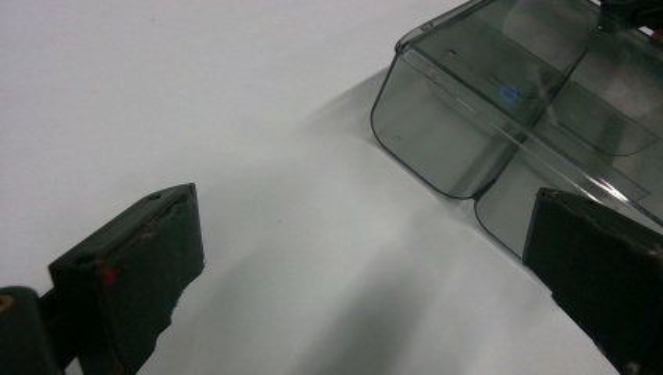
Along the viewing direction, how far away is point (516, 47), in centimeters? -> 23.1 cm.
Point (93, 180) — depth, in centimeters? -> 12.1 cm.
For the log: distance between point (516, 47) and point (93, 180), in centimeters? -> 25.7 cm.
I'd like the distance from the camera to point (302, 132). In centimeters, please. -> 15.9 cm.
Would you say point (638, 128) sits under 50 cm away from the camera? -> Yes.
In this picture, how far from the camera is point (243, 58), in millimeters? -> 178 mm.
